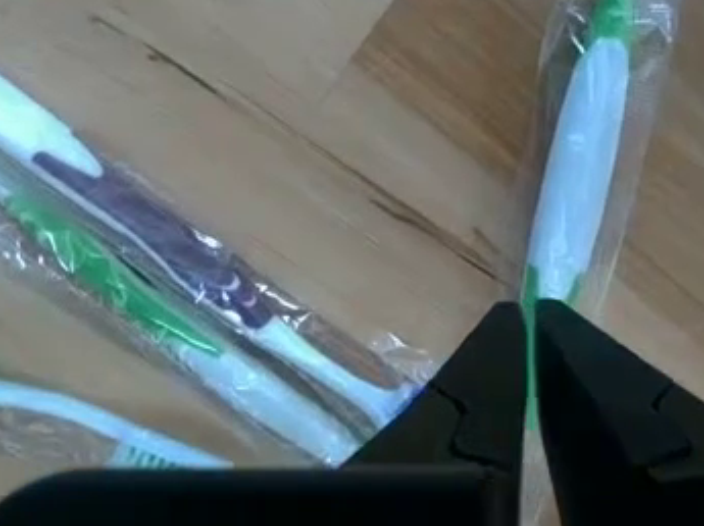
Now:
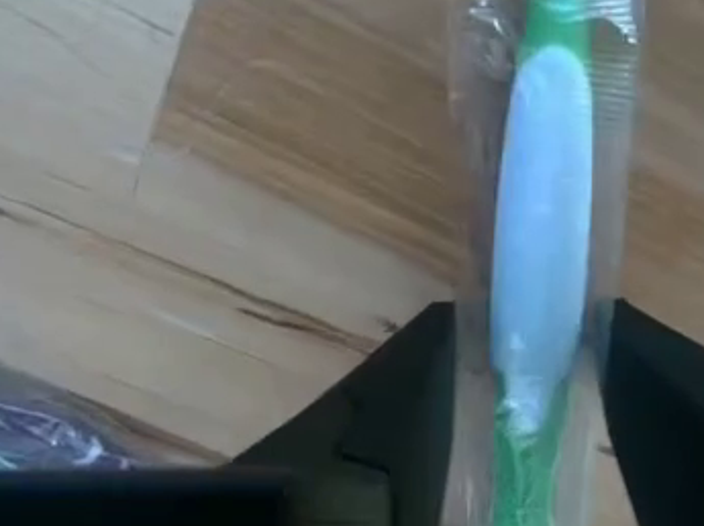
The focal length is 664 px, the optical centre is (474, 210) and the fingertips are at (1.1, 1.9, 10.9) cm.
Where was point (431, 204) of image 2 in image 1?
[524, 142]
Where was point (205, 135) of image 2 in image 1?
[390, 69]
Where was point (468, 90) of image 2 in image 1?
[552, 59]
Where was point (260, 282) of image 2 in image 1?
[392, 182]
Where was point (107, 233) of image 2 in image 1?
[289, 123]
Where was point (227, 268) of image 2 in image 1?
[372, 167]
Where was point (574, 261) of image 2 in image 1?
[598, 194]
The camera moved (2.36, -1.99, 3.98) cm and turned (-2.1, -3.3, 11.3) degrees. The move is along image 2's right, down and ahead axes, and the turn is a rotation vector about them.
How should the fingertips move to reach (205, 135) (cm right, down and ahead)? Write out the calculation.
Match in image 1: (390, 69)
Lens distortion: small
Corrected for the turn = (390, 69) rotated by (2.1, 3.3, -11.3) degrees = (400, 60)
Shift in x = 400 − 205 = 195 px
Pixels from centre = 400 − 474 = -74 px
Depth = (focal length × move right − pixels from centre × move ahead) ÷ shift = (664 × 2.36 − (-74) × 3.98) ÷ 195 = (1567.04 − (-294.52)) ÷ 195 = 1861.56 ÷ 195 = 9.5 cm
Right of the camera = (x − centre x) × depth ÷ focal length = (205 − 474) × 9.5 ÷ 664 = -3.8 cm
Down from the camera = (y − centre y) × depth ÷ focal length = (135 − 210) × 9.5 ÷ 664 = -1.1 cm
From the fingertips = (right, down, depth) − fingertips = (-3.8, -1.1, 9.5) − (1.1, 1.9, 10.9) = (-4.9, -3.0, -1.4) cm
Between the fingers? no
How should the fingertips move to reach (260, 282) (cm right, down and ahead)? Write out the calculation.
Match in image 1: (392, 182)
Lens distortion: small
Corrected for the turn = (392, 182) rotated by (2.1, 3.3, -11.3) degrees = (424, 171)
Shift in x = 424 − 260 = 164 px
Pixels from centre = 424 − 474 = -50 px
Depth = (focal length × move right − pixels from centre × move ahead) ÷ shift = (664 × 2.36 − (-50) × 3.98) ÷ 164 = (1567.04 − (-199)) ÷ 164 = 1766.04 ÷ 164 = 10.8 cm
Right of the camera = (x − centre x) × depth ÷ focal length = (260 − 474) × 10.8 ÷ 664 = -3.5 cm
Down from the camera = (y − centre y) × depth ÷ focal length = (282 − 210) × 10.8 ÷ 664 = 1.2 cm
From the fingertips = (right, down, depth) − fingertips = (-3.5, 1.2, 10.8) − (1.1, 1.9, 10.9) = (-4.6, -0.7, -0.1) cm
Between the fingers? maybe
